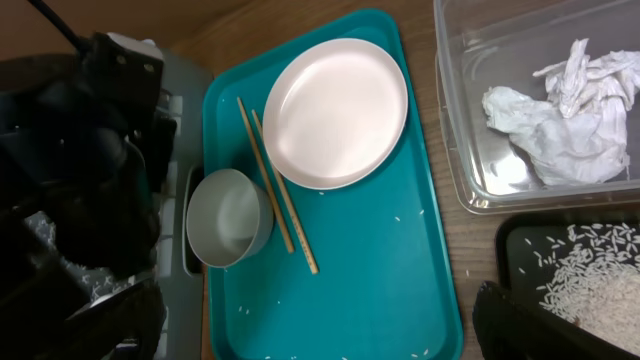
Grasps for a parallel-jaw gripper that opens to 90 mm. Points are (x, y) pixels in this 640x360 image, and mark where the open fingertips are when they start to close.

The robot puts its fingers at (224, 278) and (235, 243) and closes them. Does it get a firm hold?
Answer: Yes

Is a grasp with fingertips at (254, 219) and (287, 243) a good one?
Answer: Yes

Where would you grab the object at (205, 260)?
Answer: [[221, 164], [230, 203]]

